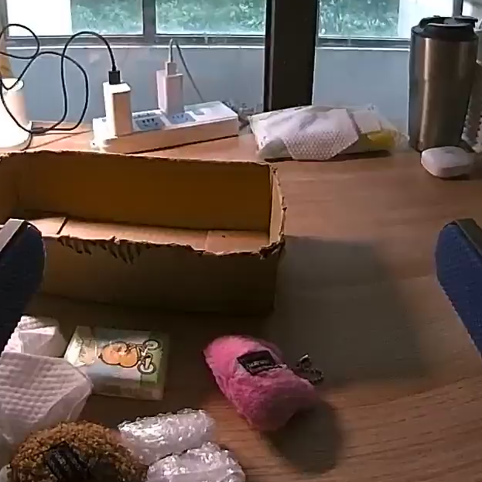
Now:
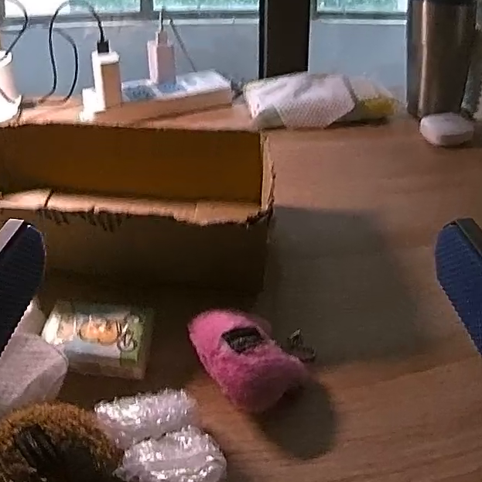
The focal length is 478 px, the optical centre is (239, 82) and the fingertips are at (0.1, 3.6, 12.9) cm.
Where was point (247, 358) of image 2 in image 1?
[262, 380]
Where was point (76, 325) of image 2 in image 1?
[97, 349]
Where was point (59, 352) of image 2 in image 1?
[83, 374]
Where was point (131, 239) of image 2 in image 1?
[149, 268]
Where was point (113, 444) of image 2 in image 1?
[137, 460]
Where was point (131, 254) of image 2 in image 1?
[148, 283]
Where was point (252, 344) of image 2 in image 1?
[265, 367]
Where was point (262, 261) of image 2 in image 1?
[273, 289]
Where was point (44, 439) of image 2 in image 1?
[72, 457]
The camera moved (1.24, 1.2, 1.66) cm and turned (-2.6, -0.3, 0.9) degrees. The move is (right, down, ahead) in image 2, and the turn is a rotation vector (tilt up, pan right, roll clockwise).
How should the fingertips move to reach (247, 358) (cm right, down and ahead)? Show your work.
In image 1: (262, 380)
Lens distortion: too large to triangulate
Depth by eye ~ 22.0 cm
Right of the camera ~ 0.5 cm
Down from the camera ~ 14.5 cm
Offset = (right, down, depth) - fingertips = (0.5, 14.5, 22.0) - (0.1, 3.6, 12.9) = (0.4, 10.9, 9.1) cm
Between the fingers? no
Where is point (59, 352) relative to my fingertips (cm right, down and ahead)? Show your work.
In image 1: (83, 374)
Lens distortion: too large to triangulate
Depth by eye ~ 20.6 cm
Right of the camera ~ -9.3 cm
Down from the camera ~ 14.0 cm
Offset = (right, down, depth) - fingertips = (-9.3, 14.0, 20.6) - (0.1, 3.6, 12.9) = (-9.4, 10.4, 7.7) cm
Between the fingers? no
